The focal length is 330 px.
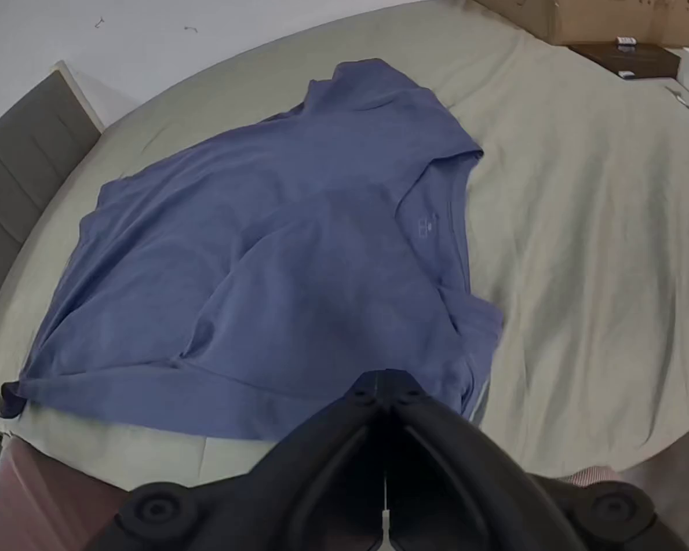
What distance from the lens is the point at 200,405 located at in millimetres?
232

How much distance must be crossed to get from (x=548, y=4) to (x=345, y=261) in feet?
1.992

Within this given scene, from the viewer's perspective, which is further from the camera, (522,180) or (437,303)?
(522,180)

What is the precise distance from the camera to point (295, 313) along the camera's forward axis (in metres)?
0.244

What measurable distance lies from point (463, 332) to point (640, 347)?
5.17 inches

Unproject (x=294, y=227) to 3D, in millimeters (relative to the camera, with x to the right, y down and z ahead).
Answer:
(-46, -42, 296)

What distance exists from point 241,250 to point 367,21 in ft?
2.678

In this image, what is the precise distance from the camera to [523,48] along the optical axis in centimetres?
41.9

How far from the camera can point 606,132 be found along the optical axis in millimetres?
266

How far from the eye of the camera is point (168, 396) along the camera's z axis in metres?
0.244

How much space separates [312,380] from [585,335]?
187 mm

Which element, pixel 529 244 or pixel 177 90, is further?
pixel 177 90

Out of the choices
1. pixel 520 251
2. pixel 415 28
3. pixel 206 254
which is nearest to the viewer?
pixel 520 251

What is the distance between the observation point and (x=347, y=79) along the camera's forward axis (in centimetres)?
45.1

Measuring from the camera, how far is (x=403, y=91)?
387 millimetres

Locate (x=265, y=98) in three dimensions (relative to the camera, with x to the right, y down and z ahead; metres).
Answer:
(-0.158, -0.330, 0.557)

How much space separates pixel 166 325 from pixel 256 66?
0.742 metres

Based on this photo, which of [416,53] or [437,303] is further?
[416,53]

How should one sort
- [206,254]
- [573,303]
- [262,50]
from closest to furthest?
[573,303]
[206,254]
[262,50]

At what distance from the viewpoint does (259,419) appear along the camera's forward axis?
21.3 centimetres

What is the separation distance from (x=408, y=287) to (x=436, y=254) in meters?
0.039

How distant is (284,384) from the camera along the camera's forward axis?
21.8cm

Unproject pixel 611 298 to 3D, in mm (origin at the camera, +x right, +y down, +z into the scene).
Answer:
(190, 22, 185)
